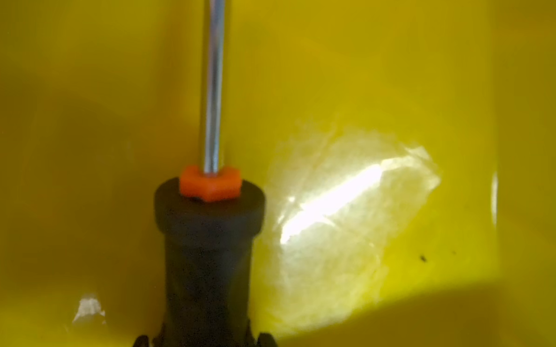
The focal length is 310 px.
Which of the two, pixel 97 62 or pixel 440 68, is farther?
pixel 440 68

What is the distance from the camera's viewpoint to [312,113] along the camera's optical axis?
8.2 cm

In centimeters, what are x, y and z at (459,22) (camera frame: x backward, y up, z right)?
(-8.5, 3.3, 4.1)

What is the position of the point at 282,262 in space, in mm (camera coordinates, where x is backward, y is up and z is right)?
(-91, -24, 0)

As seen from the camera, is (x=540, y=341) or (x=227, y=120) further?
(x=540, y=341)

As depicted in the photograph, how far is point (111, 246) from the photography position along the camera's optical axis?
78 millimetres

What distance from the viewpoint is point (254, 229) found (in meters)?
0.07

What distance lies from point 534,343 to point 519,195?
1.47 inches

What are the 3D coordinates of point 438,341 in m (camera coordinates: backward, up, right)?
(-0.107, -0.047, 0.046)

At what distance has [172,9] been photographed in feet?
0.22

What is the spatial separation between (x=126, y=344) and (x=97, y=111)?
0.07 metres

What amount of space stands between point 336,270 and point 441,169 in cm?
3.7

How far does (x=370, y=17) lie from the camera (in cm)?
8.0

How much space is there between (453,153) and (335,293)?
47 mm

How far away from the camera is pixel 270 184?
84 millimetres

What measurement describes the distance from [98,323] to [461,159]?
0.357ft

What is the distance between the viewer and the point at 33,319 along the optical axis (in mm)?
77

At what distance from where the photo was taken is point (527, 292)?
0.320 ft

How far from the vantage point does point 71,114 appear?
6.7cm

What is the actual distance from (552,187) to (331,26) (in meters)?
0.06
